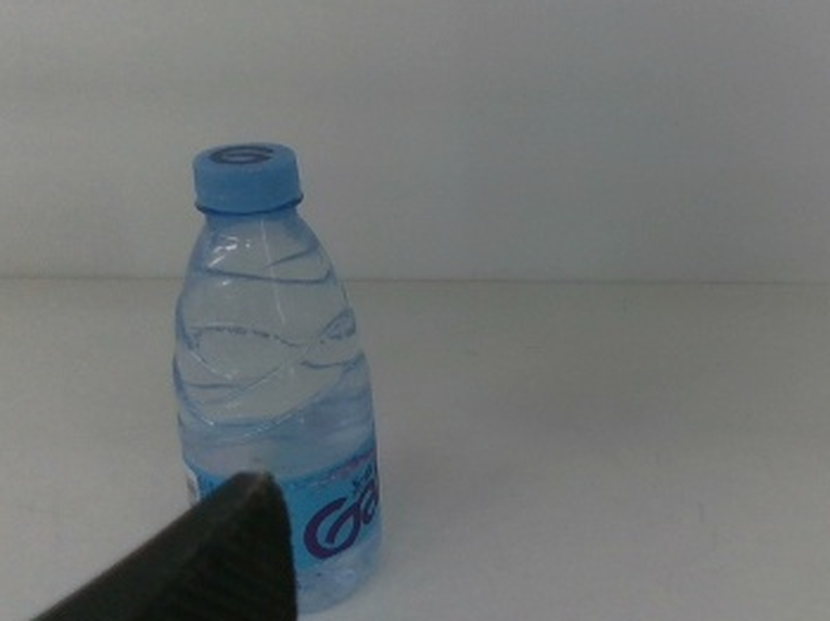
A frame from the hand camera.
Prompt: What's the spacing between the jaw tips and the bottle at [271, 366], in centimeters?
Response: 24.4 centimeters.

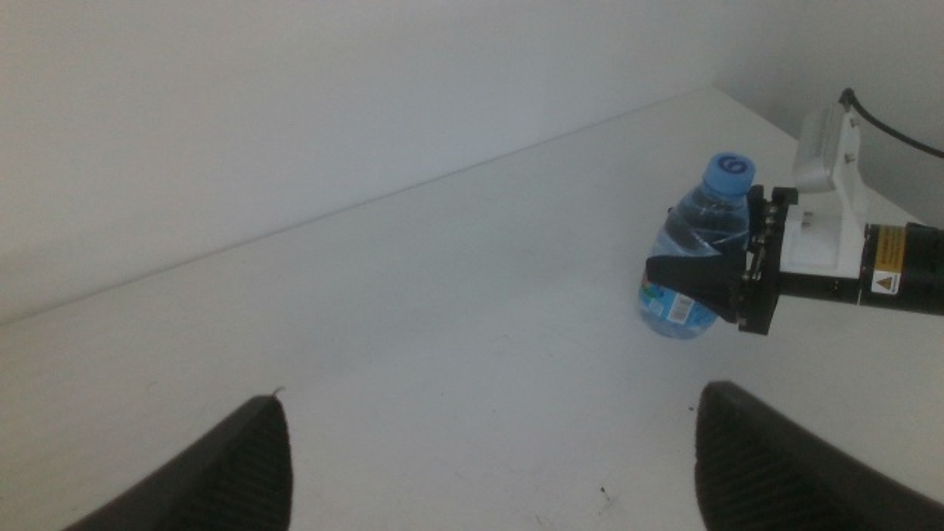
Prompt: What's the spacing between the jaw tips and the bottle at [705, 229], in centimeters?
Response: 40.1 centimeters.

